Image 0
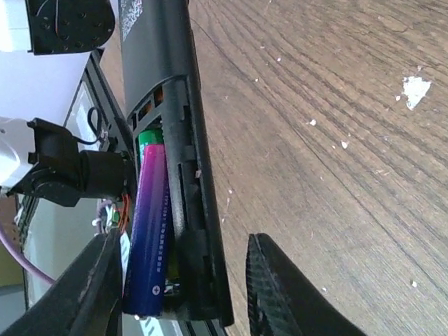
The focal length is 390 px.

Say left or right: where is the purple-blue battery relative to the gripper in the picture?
Left
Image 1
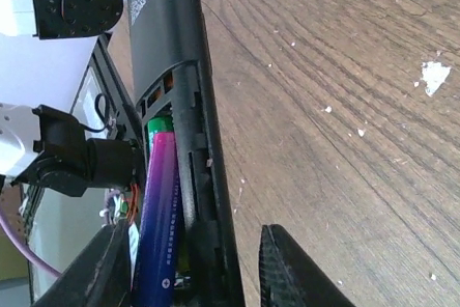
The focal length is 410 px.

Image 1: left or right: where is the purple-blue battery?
Left
